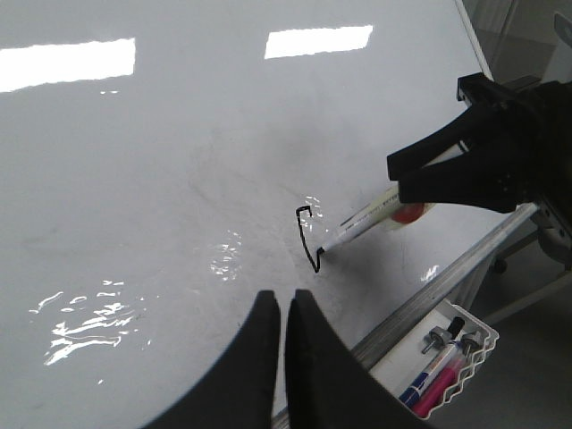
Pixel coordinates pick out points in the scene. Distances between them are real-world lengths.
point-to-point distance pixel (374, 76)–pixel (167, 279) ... 30.5 cm
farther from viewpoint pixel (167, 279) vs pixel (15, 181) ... pixel (167, 279)
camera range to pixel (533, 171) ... 26.9 cm
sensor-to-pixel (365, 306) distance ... 36.4 cm
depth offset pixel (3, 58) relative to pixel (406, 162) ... -6.2 cm
